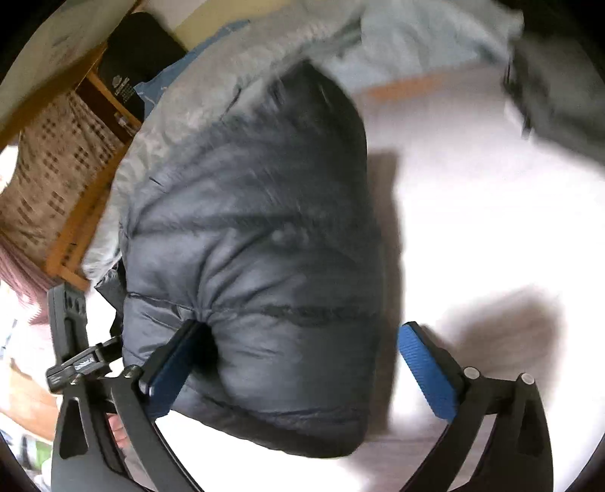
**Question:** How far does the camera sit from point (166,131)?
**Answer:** 560 mm

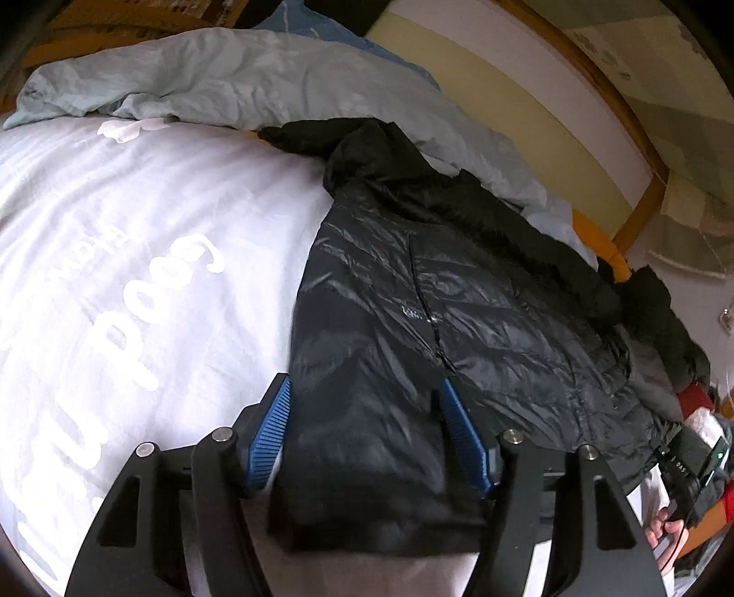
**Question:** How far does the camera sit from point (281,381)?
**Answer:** 108 mm

